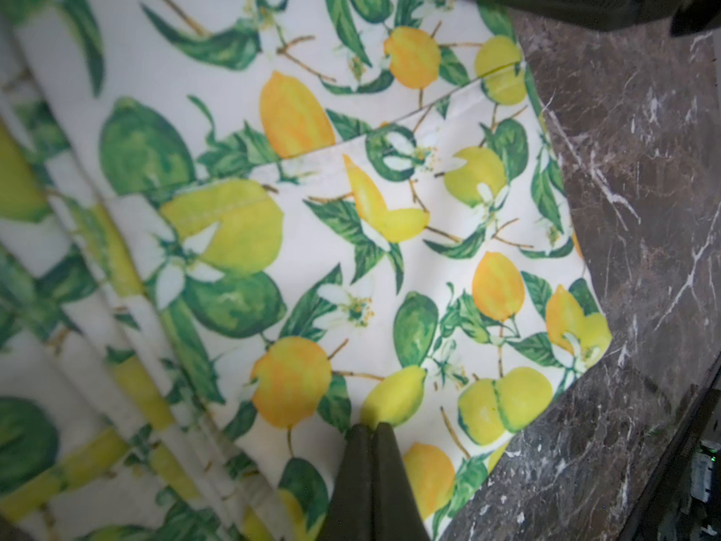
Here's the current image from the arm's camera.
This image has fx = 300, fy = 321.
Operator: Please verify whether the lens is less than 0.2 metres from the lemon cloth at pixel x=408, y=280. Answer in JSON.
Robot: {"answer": true}
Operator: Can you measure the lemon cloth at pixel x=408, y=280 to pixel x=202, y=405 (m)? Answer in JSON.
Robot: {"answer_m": 0.065}
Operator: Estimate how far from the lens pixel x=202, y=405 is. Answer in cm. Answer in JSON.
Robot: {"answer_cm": 7.4}
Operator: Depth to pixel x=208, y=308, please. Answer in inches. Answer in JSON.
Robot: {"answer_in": 2.9}
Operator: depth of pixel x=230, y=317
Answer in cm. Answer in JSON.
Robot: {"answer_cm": 7.4}
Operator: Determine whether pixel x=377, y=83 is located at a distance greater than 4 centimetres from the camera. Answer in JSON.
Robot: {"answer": true}
